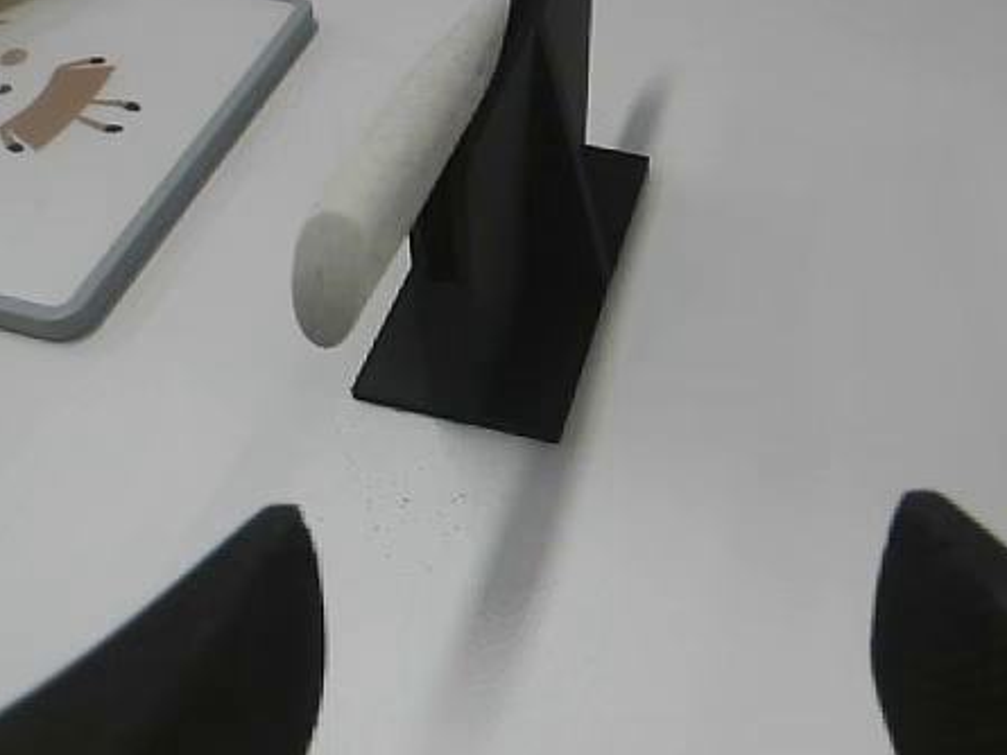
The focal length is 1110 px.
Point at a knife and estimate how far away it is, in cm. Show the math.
Location: (379, 188)
Opposite edges: (388, 105), (455, 144)
Size in the image = √((455 − 388)² + (144 − 105)²) = 78 px
Actual size ≈ 2.0 cm
Depth = focal length × actual size / size in the image = 1110 × 2.0 / 78 = 28.5 cm
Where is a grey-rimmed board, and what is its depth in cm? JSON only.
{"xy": [28, 211], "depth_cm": 44.2}
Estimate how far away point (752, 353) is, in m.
0.427
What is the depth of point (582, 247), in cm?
42.6
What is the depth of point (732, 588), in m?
0.363
